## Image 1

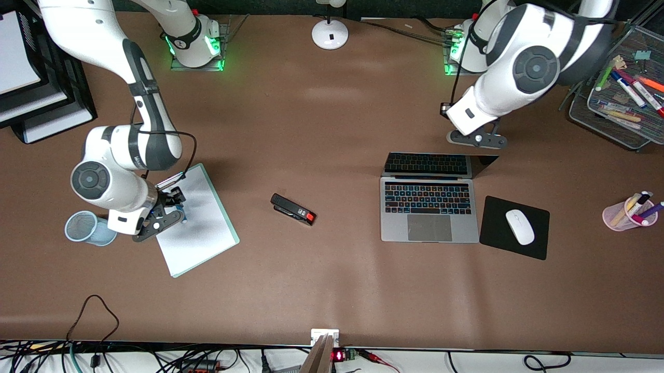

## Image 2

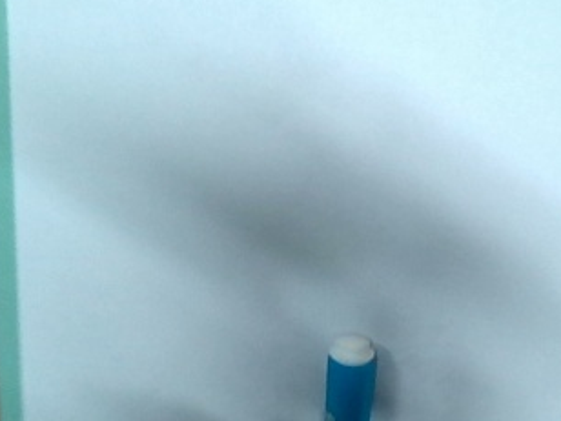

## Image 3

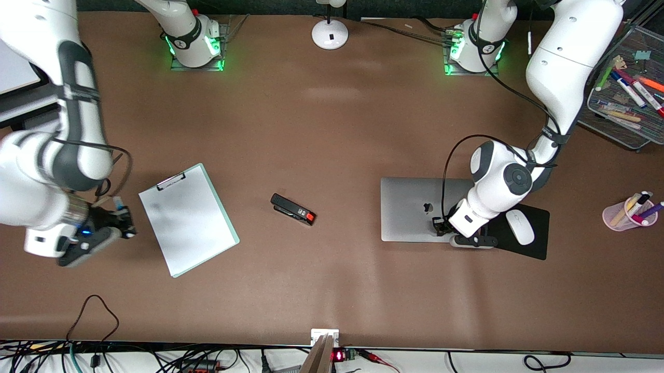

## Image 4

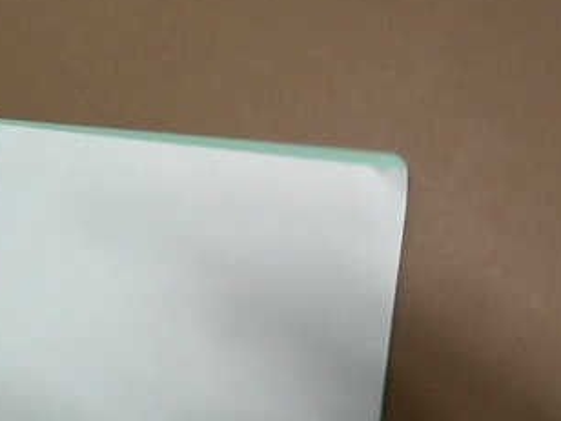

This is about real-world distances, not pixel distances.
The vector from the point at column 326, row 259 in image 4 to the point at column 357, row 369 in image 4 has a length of 5.4 cm.
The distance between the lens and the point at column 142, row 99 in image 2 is 23.2 cm.
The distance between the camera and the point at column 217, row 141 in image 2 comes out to 23.1 cm.
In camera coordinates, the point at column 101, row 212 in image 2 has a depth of 23.9 cm.
